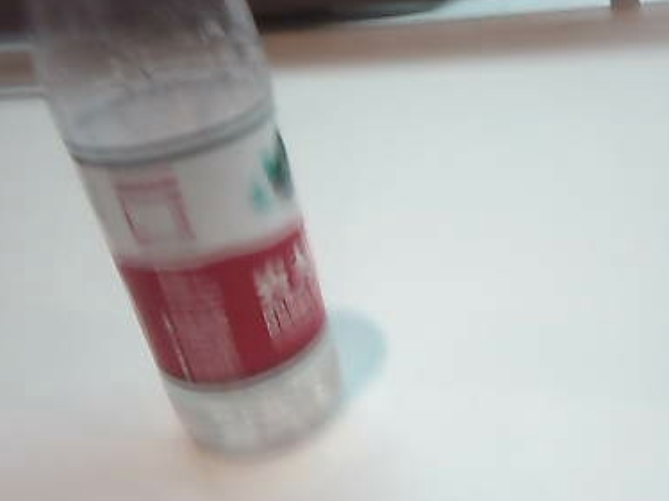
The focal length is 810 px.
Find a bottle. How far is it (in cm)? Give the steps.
Position in the image: (152, 72)
Opposite edges: (81, 177), (271, 106)
Size in the image = √((271 − 81)² + (177 − 106)²) = 203 px
True size ≈ 6.0 cm
Depth = focal length × true size ÷ size in the image = 810 × 6.0 ÷ 203 = 23.9 cm
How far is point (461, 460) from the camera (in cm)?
28.4
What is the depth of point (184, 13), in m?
0.218
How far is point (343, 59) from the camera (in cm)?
66.4
